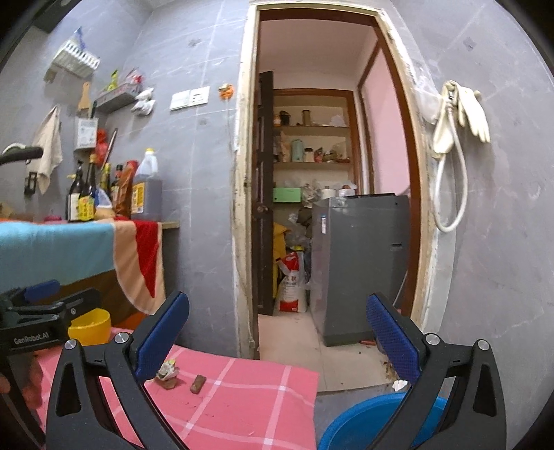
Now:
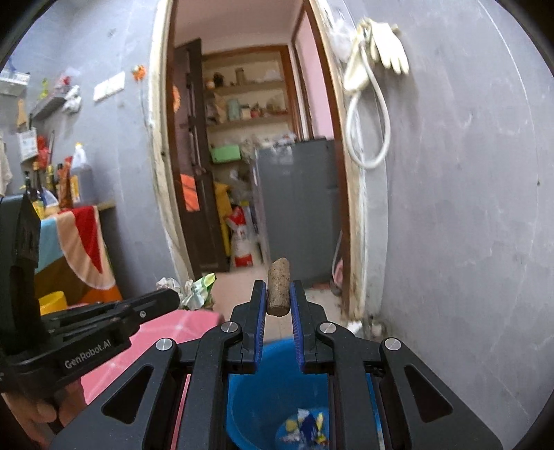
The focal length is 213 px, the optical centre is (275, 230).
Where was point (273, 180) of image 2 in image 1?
[343, 231]
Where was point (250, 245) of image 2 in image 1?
[299, 292]
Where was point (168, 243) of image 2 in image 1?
[234, 280]
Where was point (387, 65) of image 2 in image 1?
[475, 132]
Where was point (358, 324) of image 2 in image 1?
[404, 382]
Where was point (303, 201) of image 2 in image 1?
[367, 256]
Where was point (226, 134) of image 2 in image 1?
[287, 174]
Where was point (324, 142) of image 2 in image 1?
[393, 198]
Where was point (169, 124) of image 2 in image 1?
[253, 154]
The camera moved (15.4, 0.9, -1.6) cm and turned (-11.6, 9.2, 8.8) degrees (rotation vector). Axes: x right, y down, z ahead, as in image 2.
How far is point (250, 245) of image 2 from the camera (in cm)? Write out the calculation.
Same point in image 1: (299, 292)
Lens distortion: small
With the camera's turn undone = (299, 292) rotated by (11.6, -9.2, -8.8) degrees = (270, 245)
Shift in x = 270 - 250 = 20 px
Pixels from centre = 270 - 275 = -5 px
Depth = (focal length * move right - pixels from centre * move ahead) / shift = (213 * 15.4 - (-5) * (-1.6)) / 20 = (3280.2 - 8) / 20 = 3272.2 / 20 = 163.6 cm
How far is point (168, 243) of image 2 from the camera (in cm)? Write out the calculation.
Same point in image 1: (234, 280)
Lens distortion: too large to triangulate
Depth by eye: about 69.1 cm
